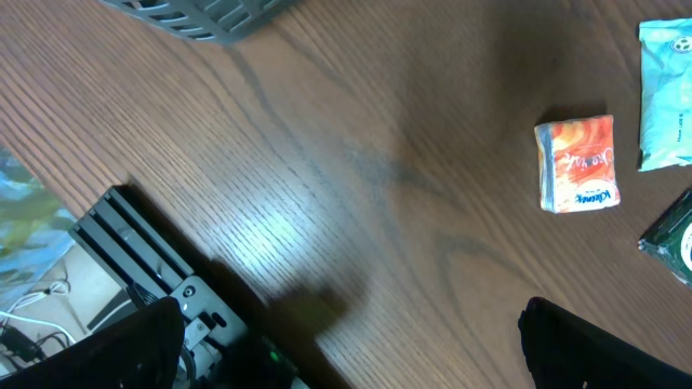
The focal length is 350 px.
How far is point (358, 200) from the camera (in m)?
0.314
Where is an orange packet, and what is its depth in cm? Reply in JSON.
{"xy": [575, 141], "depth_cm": 26.9}
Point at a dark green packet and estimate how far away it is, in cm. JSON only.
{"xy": [666, 238], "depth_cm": 28.7}
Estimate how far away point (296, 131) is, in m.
0.312
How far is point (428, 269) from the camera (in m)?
0.315
